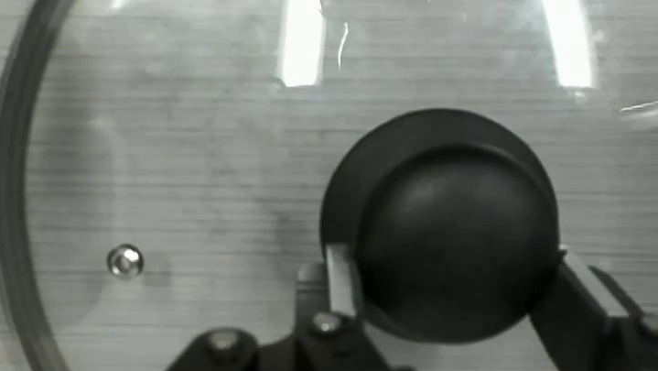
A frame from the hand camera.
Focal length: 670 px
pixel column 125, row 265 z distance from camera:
209 mm
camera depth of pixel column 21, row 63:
199 mm
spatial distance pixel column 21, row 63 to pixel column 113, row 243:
60 mm
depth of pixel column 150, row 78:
204 mm
